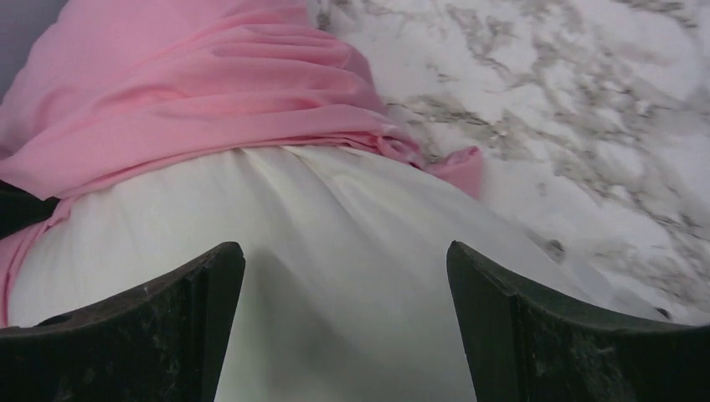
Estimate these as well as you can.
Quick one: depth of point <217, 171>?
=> 190 mm
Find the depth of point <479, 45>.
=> 340 mm
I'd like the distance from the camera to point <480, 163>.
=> 333 mm
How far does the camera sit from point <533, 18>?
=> 327 mm
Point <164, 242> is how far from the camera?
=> 184 mm
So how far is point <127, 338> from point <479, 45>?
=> 358 mm
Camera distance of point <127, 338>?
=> 74 mm
